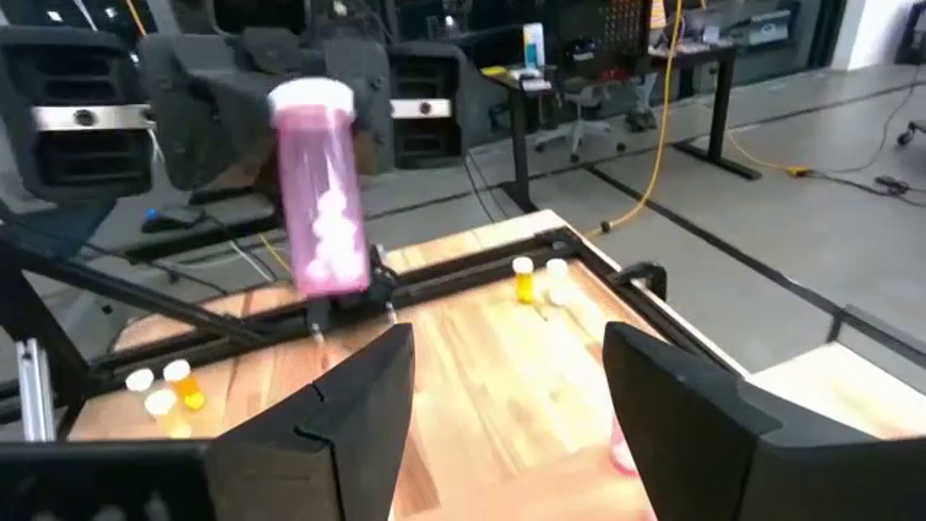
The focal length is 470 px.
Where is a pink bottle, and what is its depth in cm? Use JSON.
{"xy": [313, 100], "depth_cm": 14.4}
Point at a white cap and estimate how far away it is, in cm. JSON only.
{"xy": [139, 381], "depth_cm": 54.0}
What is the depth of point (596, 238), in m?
2.519
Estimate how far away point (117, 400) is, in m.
0.606
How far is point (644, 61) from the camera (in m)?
2.340
